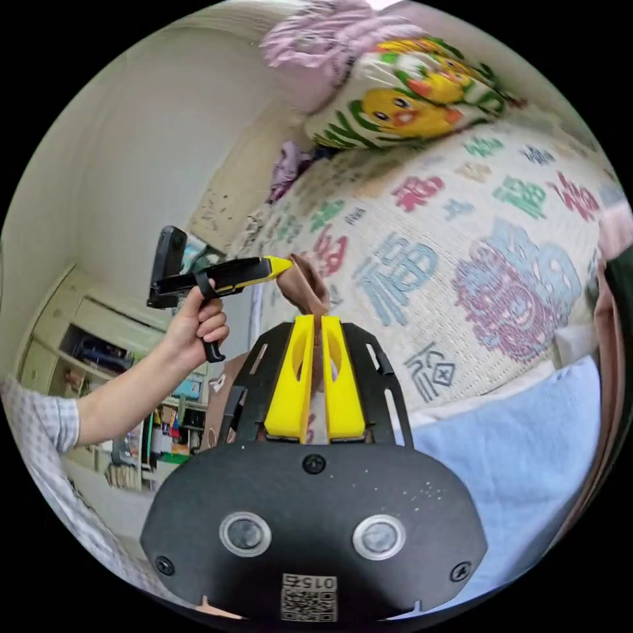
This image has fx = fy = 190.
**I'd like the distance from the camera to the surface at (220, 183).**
59.0 in or so.

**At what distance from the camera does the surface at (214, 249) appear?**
Roughly 77.4 in.

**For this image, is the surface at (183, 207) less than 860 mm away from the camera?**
no

